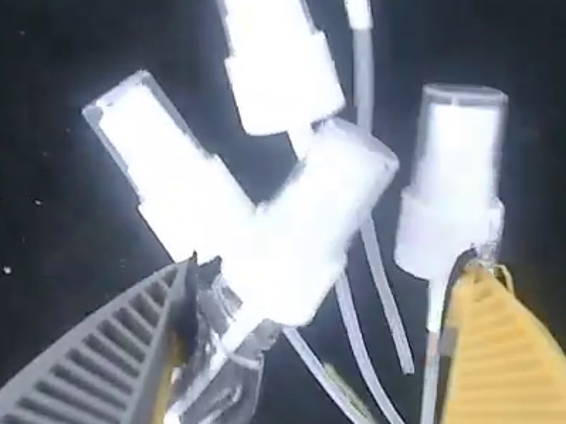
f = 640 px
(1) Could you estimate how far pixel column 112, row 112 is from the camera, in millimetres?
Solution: about 149mm
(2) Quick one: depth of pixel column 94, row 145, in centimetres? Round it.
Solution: about 17cm
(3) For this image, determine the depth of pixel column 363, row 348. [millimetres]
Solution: about 177mm
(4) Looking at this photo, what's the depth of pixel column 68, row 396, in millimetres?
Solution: about 92mm
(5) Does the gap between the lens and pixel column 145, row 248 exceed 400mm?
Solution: nope
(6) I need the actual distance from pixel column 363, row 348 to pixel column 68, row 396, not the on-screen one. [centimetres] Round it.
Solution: about 10cm
